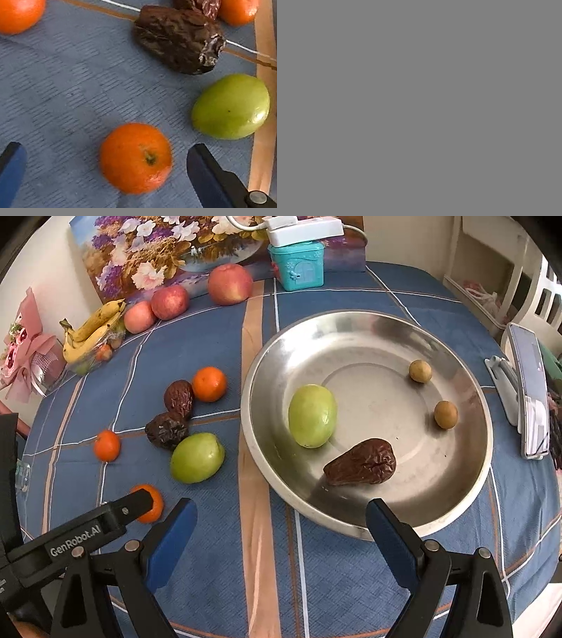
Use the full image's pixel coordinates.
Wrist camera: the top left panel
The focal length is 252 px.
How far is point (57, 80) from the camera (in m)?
0.137
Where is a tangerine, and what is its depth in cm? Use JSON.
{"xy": [136, 157], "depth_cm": 10.9}
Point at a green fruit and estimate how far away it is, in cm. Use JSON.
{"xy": [231, 106], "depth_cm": 12.4}
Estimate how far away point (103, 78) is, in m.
0.142
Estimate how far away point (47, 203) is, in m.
0.119
